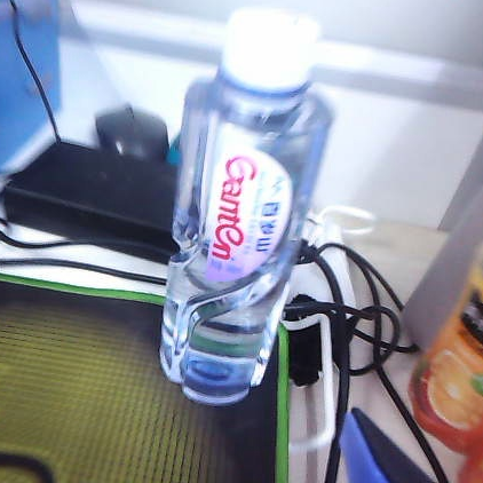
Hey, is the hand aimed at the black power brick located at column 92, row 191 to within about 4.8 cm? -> no
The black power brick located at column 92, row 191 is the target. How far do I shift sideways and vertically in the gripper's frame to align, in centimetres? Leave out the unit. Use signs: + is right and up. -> -6.7, -9.5
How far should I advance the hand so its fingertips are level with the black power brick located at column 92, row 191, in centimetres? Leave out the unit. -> 24.4
